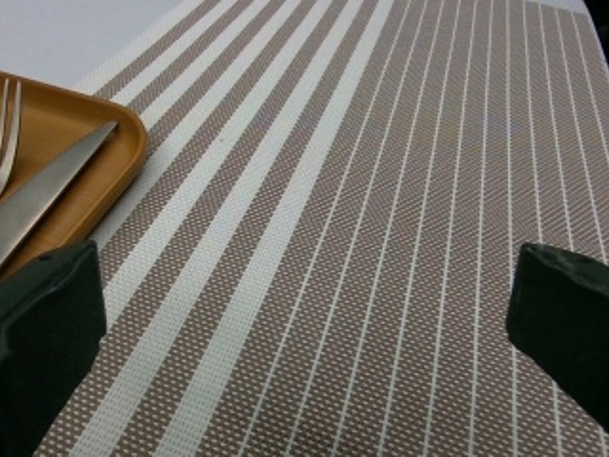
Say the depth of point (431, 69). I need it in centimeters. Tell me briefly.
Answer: Maybe 27.5 cm.
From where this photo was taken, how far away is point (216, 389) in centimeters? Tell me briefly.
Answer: 12.9 cm, roughly.
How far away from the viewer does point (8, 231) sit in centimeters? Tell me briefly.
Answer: It's about 14.8 cm away.
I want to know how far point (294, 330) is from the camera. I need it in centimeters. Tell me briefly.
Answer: The camera is 14.6 cm from point (294, 330).
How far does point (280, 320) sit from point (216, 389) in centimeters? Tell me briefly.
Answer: Roughly 3.2 cm.
